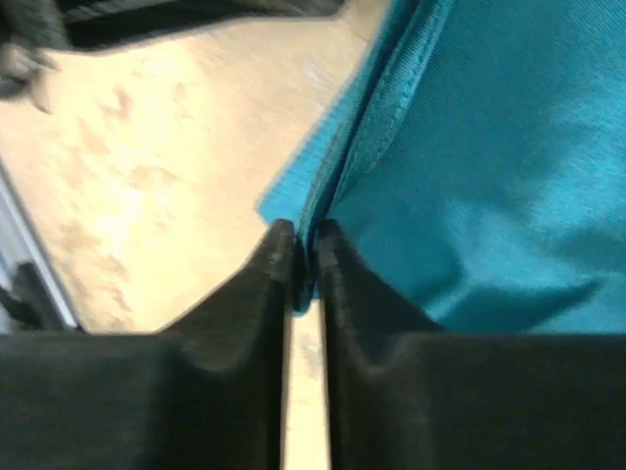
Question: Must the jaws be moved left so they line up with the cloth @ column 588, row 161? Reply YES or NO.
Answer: NO

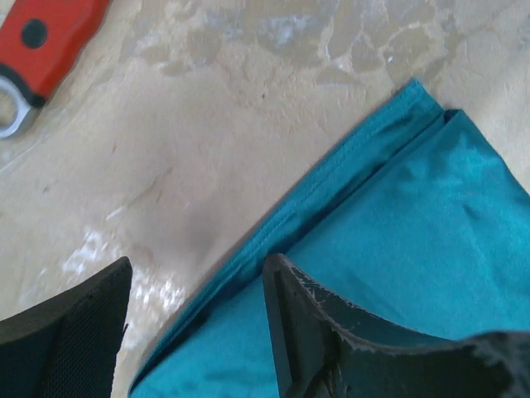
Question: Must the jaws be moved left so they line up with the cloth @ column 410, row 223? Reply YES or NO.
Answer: NO

